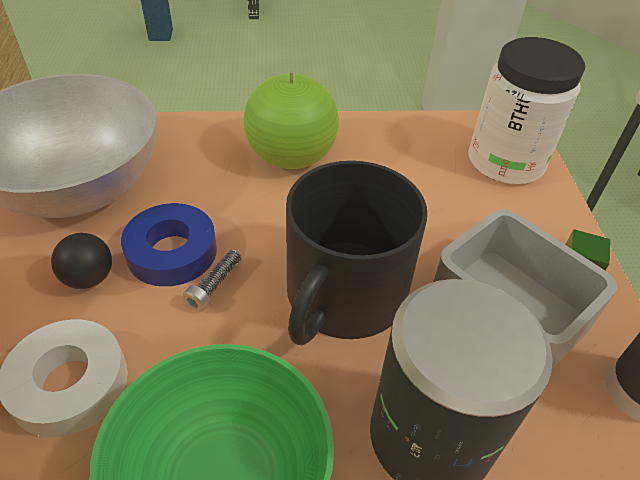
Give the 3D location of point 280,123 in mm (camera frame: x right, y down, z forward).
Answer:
(-32, -93, 451)

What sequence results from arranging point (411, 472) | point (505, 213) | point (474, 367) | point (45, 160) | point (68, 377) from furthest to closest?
point (45, 160) → point (505, 213) → point (68, 377) → point (411, 472) → point (474, 367)

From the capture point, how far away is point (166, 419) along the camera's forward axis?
0.327 metres

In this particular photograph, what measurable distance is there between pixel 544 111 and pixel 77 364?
15.14 inches

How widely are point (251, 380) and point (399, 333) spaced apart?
11.4cm

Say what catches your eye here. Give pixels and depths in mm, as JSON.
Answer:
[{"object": "mug", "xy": [351, 226], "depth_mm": 428}, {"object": "ball", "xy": [81, 260], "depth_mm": 381}]

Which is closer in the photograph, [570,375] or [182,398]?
[182,398]

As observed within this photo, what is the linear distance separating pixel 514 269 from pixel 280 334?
7.31 inches

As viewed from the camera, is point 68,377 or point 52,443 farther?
point 68,377

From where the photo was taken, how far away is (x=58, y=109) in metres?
0.498

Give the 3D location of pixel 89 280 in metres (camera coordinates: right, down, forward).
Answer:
(-0.158, 0.028, 0.388)

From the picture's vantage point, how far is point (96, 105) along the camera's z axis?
50.1 centimetres

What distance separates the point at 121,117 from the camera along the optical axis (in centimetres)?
49.8

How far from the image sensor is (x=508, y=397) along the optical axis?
9.46 inches

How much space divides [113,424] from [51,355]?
86mm

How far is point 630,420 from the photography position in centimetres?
35.3

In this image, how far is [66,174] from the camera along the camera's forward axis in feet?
1.588

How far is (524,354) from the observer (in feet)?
0.837
